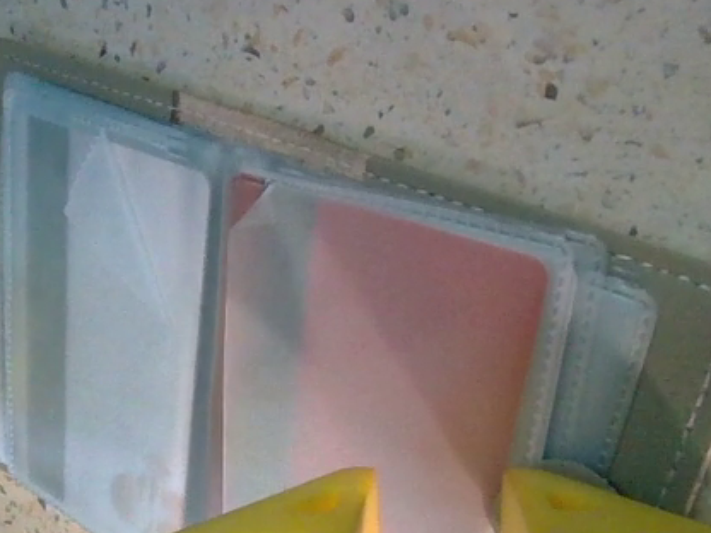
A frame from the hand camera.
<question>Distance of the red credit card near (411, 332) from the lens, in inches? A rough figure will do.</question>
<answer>4 inches.</answer>
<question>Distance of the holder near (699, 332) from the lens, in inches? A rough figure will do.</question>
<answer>3 inches.</answer>
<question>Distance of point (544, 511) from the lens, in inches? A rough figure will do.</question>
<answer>3 inches.</answer>
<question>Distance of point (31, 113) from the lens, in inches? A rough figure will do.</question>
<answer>5 inches.</answer>
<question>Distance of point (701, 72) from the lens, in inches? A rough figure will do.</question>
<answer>3 inches.</answer>
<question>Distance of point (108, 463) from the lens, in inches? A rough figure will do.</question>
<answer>6 inches.</answer>
